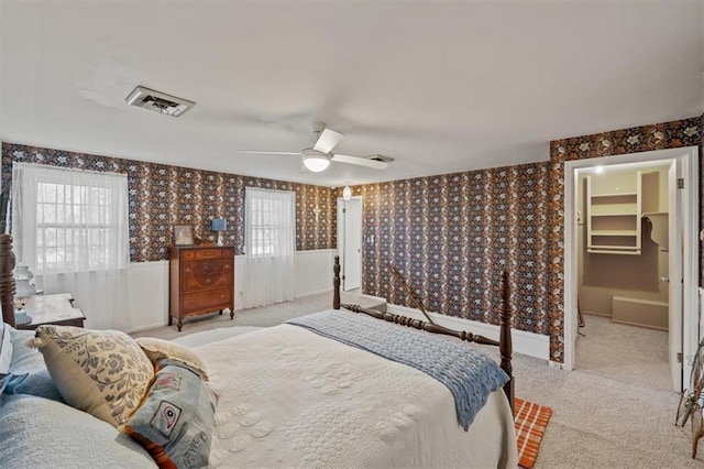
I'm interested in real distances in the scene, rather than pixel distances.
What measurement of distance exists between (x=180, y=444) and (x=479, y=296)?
4.41 meters

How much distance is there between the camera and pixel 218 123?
2723 mm

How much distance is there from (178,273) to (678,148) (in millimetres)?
5715

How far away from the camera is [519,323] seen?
4.15 metres

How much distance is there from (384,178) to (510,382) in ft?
13.4

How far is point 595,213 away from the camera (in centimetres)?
525

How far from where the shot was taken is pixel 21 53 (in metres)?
1.62

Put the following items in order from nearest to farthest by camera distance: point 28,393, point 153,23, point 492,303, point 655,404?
point 28,393, point 153,23, point 655,404, point 492,303

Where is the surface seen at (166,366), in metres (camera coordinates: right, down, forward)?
(-0.78, 0.55, 1.31)

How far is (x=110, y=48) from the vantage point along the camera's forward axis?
1.59m

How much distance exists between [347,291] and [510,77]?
5.63 metres

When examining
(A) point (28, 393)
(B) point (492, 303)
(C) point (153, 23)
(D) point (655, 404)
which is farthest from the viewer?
(B) point (492, 303)

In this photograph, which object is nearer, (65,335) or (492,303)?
(65,335)

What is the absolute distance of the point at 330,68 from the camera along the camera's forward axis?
1797mm

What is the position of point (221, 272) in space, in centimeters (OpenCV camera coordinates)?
(-202, 59, 486)

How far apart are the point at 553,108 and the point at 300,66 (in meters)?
1.91

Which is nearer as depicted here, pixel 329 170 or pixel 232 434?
pixel 232 434

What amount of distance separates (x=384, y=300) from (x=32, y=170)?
4.94m

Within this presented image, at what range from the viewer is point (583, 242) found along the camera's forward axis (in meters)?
5.41

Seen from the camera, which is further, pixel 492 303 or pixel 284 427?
pixel 492 303

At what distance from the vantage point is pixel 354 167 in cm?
461

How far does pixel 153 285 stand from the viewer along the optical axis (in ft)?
14.9

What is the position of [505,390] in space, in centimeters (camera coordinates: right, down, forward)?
(100, 102, 205)
